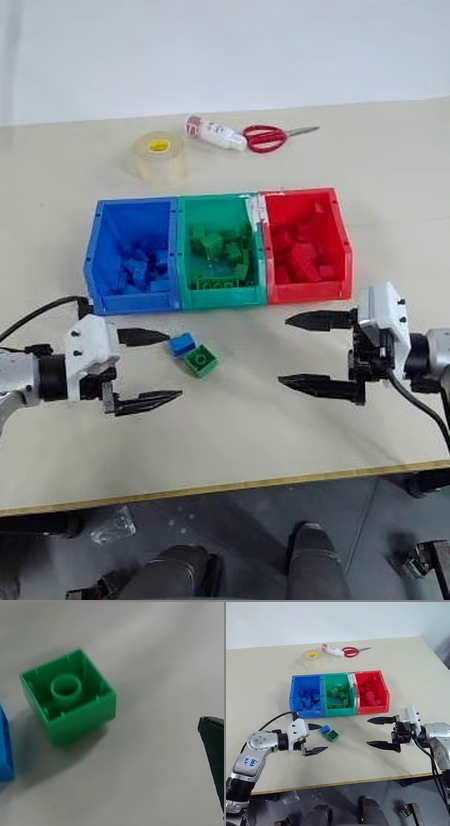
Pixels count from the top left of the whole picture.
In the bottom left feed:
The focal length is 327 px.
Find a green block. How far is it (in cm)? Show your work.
Location: (69, 697)
Edges: (52, 661), (90, 732)
Size in pixels = √((90 - 52)² + (732 - 661)²) = 81 px
Actual size ≈ 4.0 cm
Depth = focal length · actual size / size in pixels = 327 · 4.0 / 81 = 16.1 cm
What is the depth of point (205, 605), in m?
0.208
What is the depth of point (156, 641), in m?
0.194
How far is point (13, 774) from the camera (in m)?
0.151
